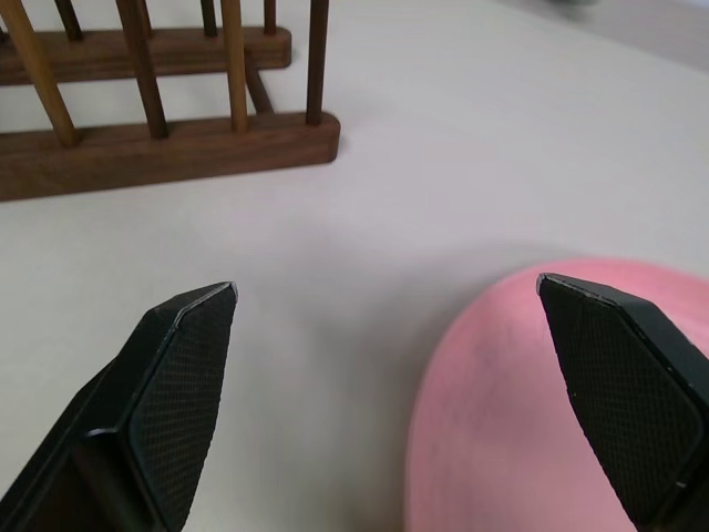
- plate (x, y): <499, 410>
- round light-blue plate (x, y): Round light-blue plate not found
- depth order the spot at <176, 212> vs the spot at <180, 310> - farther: spot at <176, 212>
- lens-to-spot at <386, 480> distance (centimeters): 13.4
